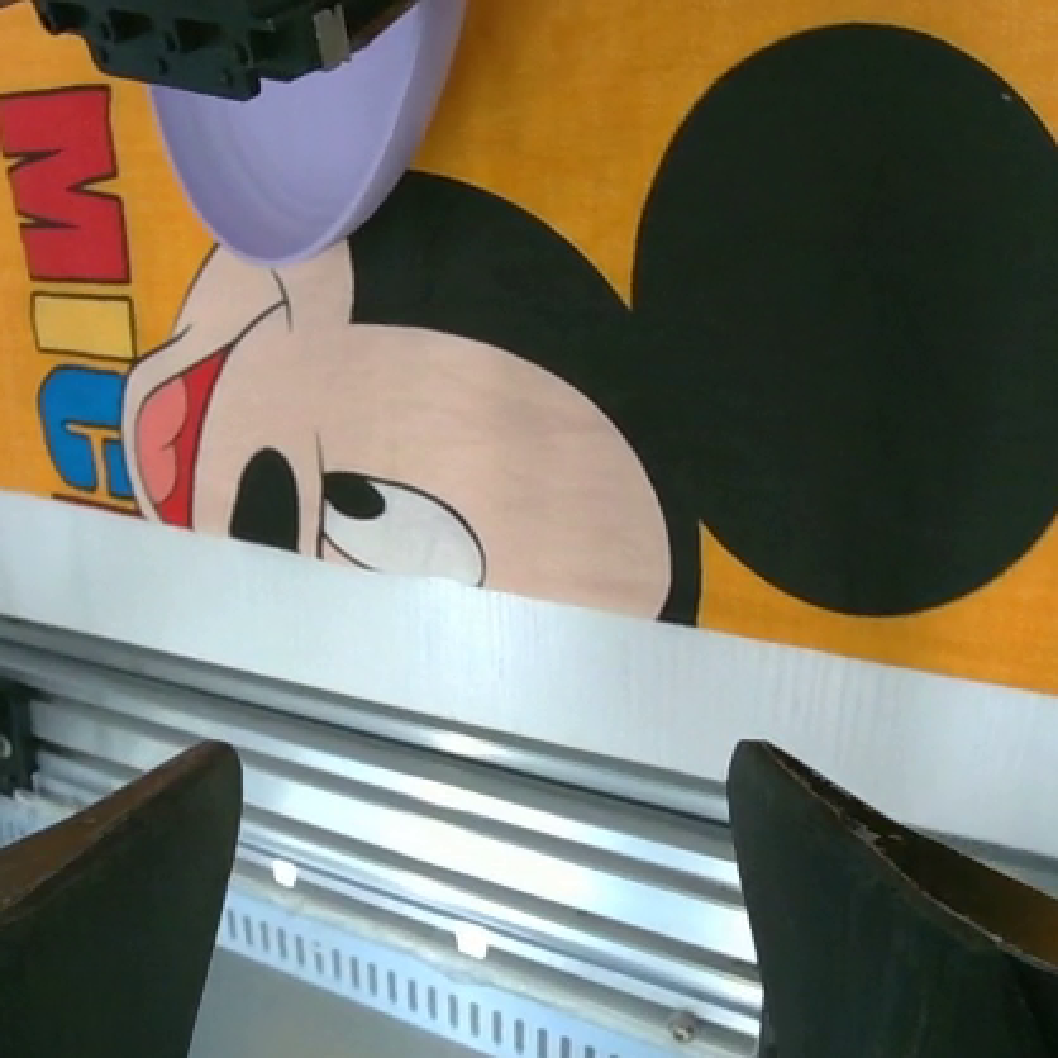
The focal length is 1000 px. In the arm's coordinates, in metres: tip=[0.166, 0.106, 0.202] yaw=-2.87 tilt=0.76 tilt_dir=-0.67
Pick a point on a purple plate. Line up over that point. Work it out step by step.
Purple plate: pixel (284, 170)
Going straight down, the gripper lands at: (788, 533)
Error right in the image ≈ -0.185 m
Error up in the image ≈ 0.115 m
Image right, in the arm's axes = (cos(yaw), sin(yaw)) = (cos(-2.87), sin(-2.87)) = (-0.963, -0.268)
Image up, in the arm's axes = (-sin(yaw), cos(yaw)) = (0.268, -0.963)
Move = error right × image right + error up × image up = -0.185 × (-0.963, -0.268) + 0.115 × (0.268, -0.963) = (0.209, -0.061) m
Goal = tip + move = (0.166, 0.106) + (0.209, -0.061) = (0.375, 0.045) m
Distance to move = √(0.209² + (-0.061)²) = 0.218 m
Already lined up (within 0.02 m)? 0.218 ≥ 0.02, so no
